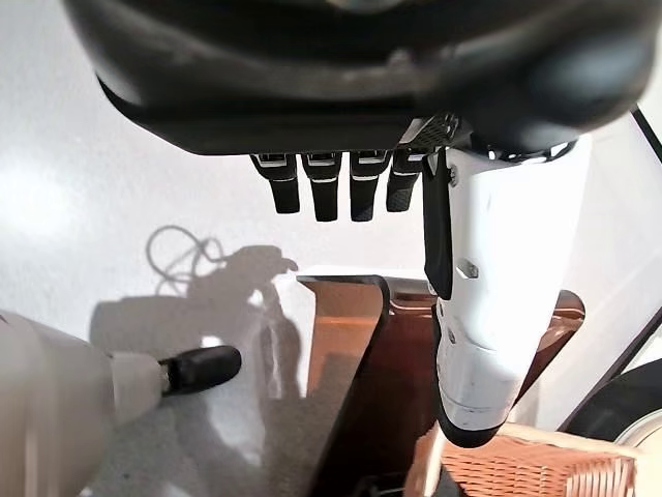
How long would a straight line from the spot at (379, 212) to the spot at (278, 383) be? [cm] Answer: 38.0
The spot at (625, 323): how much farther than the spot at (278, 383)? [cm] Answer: 39.6
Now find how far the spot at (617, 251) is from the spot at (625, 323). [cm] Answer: 22.1
